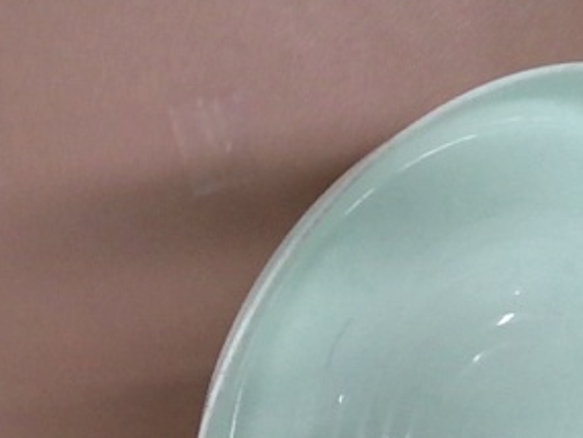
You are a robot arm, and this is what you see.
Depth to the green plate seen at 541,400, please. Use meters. approximately 0.194 m
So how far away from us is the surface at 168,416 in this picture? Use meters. approximately 0.277 m
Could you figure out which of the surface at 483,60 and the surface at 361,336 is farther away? the surface at 483,60
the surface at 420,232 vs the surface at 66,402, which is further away the surface at 66,402
